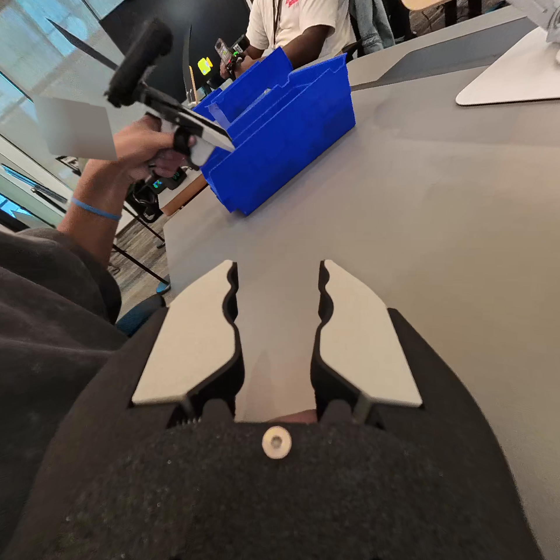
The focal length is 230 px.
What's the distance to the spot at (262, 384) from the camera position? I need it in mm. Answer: About 216 millimetres from the camera.
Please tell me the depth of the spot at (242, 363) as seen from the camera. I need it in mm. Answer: 76 millimetres.
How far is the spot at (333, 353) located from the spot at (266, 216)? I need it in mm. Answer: About 361 millimetres apart.
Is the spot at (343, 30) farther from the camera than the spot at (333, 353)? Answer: Yes.
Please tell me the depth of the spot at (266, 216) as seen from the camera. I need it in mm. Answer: Approximately 407 millimetres.
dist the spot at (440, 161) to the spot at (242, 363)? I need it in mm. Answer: Close to 316 millimetres.
